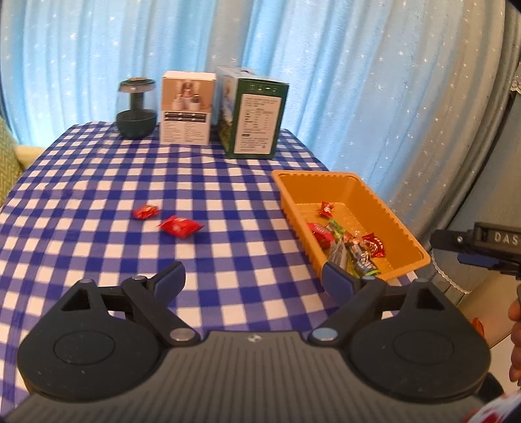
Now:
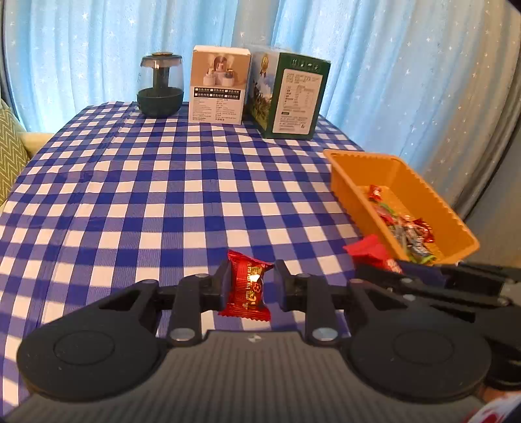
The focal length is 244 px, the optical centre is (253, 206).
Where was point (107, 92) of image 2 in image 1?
[93, 110]
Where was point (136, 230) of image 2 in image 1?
[103, 242]
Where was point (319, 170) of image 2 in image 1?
[273, 189]
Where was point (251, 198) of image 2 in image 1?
[203, 216]
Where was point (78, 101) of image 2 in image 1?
[66, 117]
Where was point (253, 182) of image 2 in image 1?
[207, 201]
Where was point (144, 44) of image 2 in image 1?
[126, 66]
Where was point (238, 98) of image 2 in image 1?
[204, 121]
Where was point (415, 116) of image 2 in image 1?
[388, 130]
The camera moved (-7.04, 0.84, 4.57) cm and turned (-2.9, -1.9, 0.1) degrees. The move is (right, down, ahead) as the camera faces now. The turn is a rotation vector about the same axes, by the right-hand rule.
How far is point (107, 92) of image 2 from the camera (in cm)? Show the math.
Match in image 1: (93, 110)
Lens distortion: too large to triangulate
Depth ~ 79.5 cm
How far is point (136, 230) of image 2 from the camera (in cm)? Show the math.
Match in image 1: (103, 242)
Lens distortion: too large to triangulate
Depth ~ 29.1 cm
